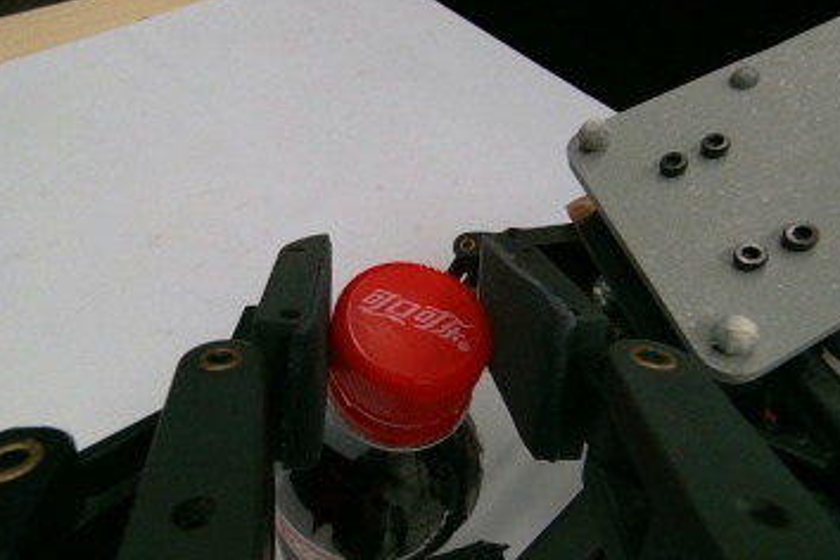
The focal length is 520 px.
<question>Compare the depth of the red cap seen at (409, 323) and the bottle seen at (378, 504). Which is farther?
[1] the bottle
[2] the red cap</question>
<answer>[1]</answer>
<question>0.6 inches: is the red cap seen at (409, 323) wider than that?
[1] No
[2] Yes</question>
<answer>[2]</answer>
